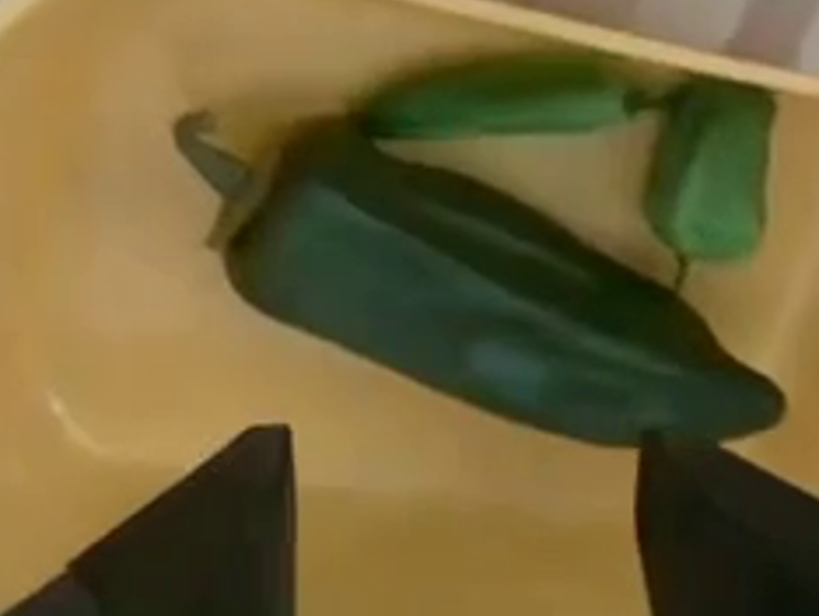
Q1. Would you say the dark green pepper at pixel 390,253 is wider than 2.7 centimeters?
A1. Yes

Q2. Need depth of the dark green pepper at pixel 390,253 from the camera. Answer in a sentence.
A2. Seen from the camera, the dark green pepper at pixel 390,253 lies at a depth of 21.3 centimeters.

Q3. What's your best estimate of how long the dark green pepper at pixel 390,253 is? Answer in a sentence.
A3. At its longest, the dark green pepper at pixel 390,253 measures roughly 13.1 centimeters.

